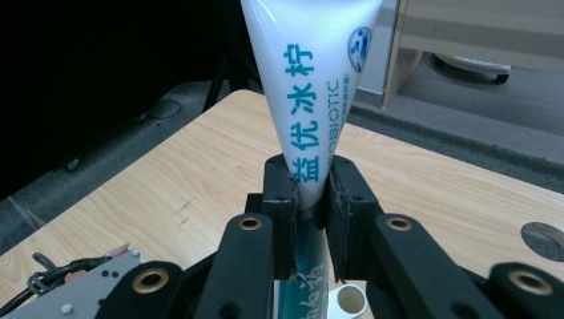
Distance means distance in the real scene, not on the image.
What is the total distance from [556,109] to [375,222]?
189.8 cm

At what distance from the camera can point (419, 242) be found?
64 mm

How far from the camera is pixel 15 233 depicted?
1.16 meters

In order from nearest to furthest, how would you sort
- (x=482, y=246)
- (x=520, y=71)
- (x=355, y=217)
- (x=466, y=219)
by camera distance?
(x=355, y=217), (x=482, y=246), (x=466, y=219), (x=520, y=71)

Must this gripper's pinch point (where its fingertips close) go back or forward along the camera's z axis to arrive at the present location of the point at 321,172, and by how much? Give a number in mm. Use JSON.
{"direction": "back", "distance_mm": 25}

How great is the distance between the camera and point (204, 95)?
178.8 centimetres

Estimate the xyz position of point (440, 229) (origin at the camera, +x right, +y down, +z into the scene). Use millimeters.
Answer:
(194, 85, 349)

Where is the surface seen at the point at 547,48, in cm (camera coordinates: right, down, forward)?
(96.0, -40.0, 103.9)

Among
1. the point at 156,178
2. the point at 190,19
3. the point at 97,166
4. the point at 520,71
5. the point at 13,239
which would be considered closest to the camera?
the point at 156,178

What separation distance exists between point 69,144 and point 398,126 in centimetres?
157.4

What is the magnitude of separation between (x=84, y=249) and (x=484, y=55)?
4.738ft

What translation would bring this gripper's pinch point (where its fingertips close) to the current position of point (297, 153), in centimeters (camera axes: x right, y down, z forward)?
(-0.4, -0.8, -2.8)

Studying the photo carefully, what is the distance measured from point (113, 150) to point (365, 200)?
1.66 m

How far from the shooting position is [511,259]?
0.32 meters

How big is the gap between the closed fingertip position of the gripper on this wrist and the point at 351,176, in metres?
0.03

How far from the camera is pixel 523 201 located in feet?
1.20

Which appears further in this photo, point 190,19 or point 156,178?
point 190,19

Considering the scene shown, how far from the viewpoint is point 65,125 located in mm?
1268

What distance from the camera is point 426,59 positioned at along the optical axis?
1.88 metres

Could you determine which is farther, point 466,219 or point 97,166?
point 97,166

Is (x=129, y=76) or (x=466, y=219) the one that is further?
(x=129, y=76)

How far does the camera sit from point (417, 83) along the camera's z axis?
1.69 meters

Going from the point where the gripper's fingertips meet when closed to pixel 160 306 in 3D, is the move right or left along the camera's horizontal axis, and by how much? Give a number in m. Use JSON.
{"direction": "left", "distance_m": 0.030}

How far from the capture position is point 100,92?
4.376 feet

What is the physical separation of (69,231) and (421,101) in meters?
1.62

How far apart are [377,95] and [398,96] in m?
0.15

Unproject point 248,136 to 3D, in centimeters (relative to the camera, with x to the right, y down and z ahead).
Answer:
(-5.9, -4.1, 51.2)
